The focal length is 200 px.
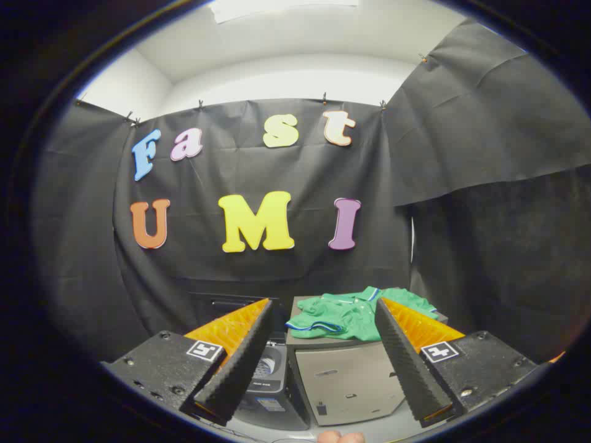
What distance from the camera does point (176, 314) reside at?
935mm

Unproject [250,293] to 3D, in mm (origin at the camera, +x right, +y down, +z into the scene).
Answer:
(-250, 426, 956)

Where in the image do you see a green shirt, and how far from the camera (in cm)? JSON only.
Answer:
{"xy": [354, 315], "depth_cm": 43.4}

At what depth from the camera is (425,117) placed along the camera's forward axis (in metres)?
0.596

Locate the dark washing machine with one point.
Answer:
(268,385)

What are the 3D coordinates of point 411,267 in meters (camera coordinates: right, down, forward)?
(0.637, 0.298, 0.942)

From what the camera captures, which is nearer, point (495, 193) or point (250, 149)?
point (495, 193)

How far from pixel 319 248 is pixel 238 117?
0.955 metres

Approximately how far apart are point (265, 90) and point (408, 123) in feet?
2.917

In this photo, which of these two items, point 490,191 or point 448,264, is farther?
point 448,264

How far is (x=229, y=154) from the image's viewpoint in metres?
0.945

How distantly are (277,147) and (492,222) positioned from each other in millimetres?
1033

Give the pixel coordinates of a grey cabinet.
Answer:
(348,378)

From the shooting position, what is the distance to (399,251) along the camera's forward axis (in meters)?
0.945

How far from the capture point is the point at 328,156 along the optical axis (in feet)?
3.190

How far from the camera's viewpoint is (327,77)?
36.07 inches

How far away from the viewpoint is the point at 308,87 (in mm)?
982

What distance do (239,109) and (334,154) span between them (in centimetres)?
65.7

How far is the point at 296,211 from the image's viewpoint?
3.178 feet

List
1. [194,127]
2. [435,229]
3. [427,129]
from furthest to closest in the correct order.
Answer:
[194,127], [435,229], [427,129]
